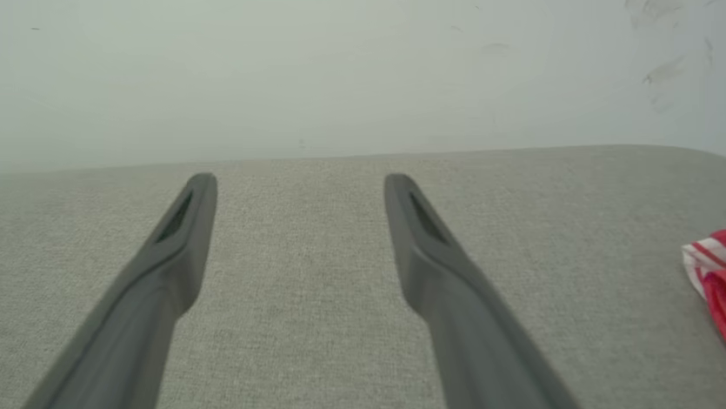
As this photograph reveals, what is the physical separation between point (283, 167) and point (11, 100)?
519 millimetres

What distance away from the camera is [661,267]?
0.31m

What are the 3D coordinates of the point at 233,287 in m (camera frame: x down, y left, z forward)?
(0.059, 0.092, 0.297)

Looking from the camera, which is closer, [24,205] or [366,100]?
[24,205]

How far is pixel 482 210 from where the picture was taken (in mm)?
373

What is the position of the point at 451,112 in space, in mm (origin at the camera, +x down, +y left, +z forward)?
(-130, -123, 612)

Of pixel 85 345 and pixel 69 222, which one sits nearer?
pixel 85 345

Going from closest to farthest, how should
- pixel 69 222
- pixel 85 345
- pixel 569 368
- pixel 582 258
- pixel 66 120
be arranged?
pixel 85 345
pixel 569 368
pixel 582 258
pixel 69 222
pixel 66 120

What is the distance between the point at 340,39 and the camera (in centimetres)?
55.2

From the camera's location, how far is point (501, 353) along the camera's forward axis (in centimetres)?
7.0

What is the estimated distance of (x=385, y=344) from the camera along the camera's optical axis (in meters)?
0.26

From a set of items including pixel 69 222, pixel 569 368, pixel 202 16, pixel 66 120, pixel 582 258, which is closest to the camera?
pixel 569 368

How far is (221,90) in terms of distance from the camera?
58.7 cm

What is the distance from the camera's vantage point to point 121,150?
0.64 m

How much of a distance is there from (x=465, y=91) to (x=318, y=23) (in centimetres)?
22.1

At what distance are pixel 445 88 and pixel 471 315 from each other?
55.5 cm

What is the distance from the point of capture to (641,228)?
13.63 inches

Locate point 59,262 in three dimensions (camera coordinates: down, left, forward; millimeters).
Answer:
(50, 250, 321)

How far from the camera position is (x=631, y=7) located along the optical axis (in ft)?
1.76

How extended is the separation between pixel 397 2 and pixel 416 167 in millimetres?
234

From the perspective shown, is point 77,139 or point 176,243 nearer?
point 176,243

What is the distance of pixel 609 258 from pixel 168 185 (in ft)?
1.29
